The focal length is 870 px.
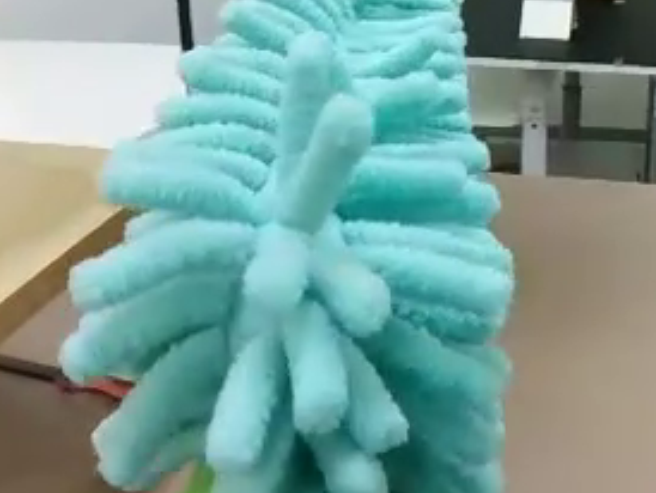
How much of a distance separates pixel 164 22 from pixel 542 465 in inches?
83.42

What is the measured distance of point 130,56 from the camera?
4.367 ft

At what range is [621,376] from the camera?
19.81 inches

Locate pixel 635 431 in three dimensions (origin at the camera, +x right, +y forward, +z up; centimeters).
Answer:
(16.7, 45.5, -10.6)

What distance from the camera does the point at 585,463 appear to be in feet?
1.438

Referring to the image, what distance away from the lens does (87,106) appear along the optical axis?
110.2 centimetres

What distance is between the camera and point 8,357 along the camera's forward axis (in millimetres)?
569

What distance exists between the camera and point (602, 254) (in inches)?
25.35

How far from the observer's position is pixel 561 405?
19.11 inches

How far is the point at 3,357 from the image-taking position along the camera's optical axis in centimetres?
56.6

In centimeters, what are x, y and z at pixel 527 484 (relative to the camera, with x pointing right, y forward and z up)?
(10.0, 43.0, -12.5)

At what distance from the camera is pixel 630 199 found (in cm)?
72.2

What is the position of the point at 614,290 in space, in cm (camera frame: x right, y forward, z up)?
(20.2, 59.5, -3.4)
